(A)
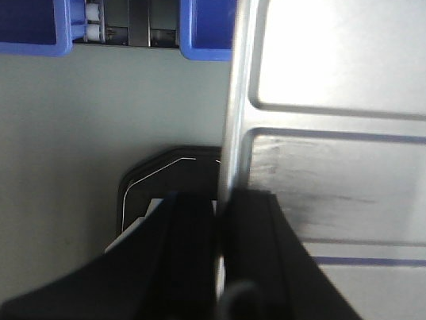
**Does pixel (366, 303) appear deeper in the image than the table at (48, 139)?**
no

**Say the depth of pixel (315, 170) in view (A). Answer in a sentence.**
Looking through the camera, pixel (315, 170) in view (A) is about 13 centimetres away.

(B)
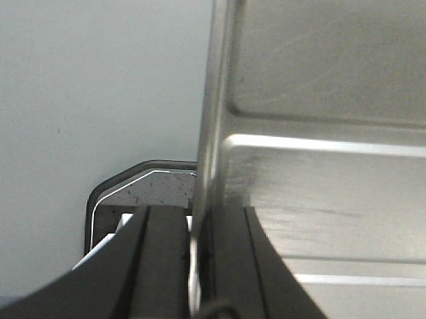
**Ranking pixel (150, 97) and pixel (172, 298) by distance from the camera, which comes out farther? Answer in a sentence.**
Between pixel (150, 97) and pixel (172, 298), the object deeper in the scene is pixel (150, 97).

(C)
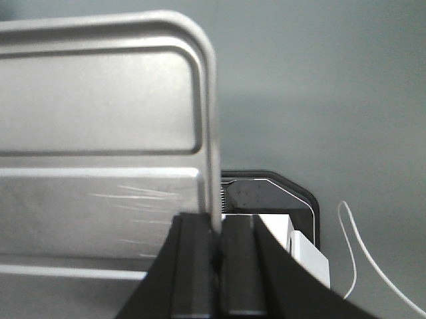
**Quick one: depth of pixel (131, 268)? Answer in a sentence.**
From where the picture was taken, pixel (131, 268) is about 13 centimetres away.

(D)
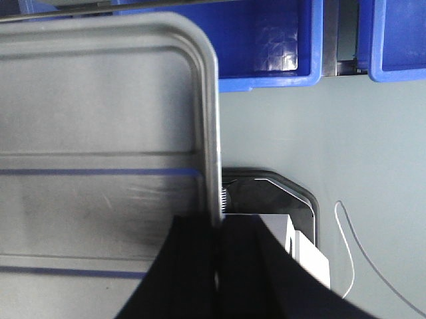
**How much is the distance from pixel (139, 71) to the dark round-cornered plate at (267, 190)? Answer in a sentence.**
Taking depth into account, pixel (139, 71) and the dark round-cornered plate at (267, 190) are 85 centimetres apart.

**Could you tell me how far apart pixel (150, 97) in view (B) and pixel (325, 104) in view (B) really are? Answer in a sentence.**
The segment joining pixel (150, 97) in view (B) and pixel (325, 104) in view (B) has a length of 78 centimetres.

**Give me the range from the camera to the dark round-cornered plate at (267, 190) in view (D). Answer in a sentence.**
The dark round-cornered plate at (267, 190) in view (D) lies at roughly 94 centimetres from the camera.

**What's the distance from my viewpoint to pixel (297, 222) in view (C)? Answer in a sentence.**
The range from the camera to pixel (297, 222) in view (C) is 86 centimetres.

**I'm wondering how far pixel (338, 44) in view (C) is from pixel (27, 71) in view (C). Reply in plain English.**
Straight-line distance, pixel (27, 71) in view (C) to pixel (338, 44) in view (C): 91 centimetres.

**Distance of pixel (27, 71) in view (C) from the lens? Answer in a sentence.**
The depth at pixel (27, 71) in view (C) is 13 centimetres.

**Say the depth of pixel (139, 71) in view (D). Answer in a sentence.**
The z-distance from the camera to pixel (139, 71) in view (D) is 11 centimetres.

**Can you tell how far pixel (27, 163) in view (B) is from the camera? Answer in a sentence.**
Judging by eye, pixel (27, 163) in view (B) is 94 centimetres from the camera.

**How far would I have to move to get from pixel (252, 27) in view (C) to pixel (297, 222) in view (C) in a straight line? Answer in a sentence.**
The estimated distance from pixel (297, 222) in view (C) to pixel (252, 27) in view (C) is 56 centimetres.

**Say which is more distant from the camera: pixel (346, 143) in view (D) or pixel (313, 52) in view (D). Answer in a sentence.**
Depth comparison of pixel (346, 143) in view (D) and pixel (313, 52) in view (D): the farther is pixel (346, 143) in view (D).

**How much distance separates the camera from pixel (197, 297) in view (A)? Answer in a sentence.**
The depth at pixel (197, 297) in view (A) is 8 centimetres.

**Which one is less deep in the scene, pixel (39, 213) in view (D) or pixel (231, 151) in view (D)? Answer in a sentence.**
Weighing pixel (39, 213) in view (D) against pixel (231, 151) in view (D) for camera distance, the nearer is pixel (39, 213) in view (D).

